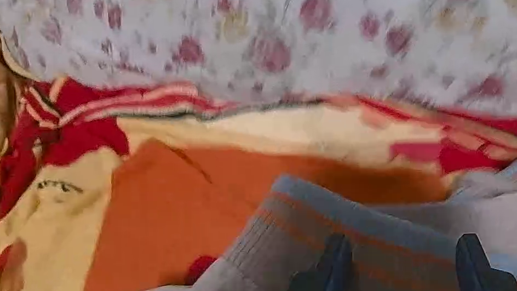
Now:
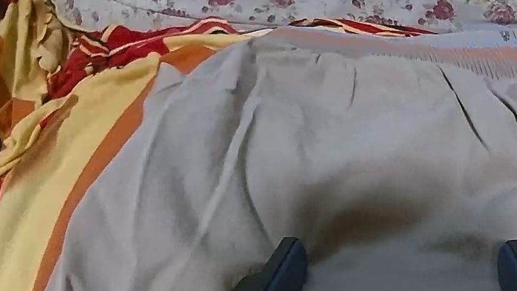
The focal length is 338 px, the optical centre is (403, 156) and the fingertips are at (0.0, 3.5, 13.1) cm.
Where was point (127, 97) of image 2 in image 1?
[84, 242]
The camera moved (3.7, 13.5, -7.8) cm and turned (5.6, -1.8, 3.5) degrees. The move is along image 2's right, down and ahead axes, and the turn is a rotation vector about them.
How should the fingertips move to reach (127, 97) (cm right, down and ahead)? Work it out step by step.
Match in image 1: (84, 242)
Lens distortion: too large to triangulate
Depth by eye ≈ 21.0 cm
Right of the camera ≈ -23.2 cm
Down from the camera ≈ -5.0 cm
From the fingertips = (right, down, depth) - fingertips = (-23.2, -5.0, 21.0) - (0.0, 3.5, 13.1) = (-23.2, -8.5, 7.9) cm
If I closed now, would that point be between the fingertips? no
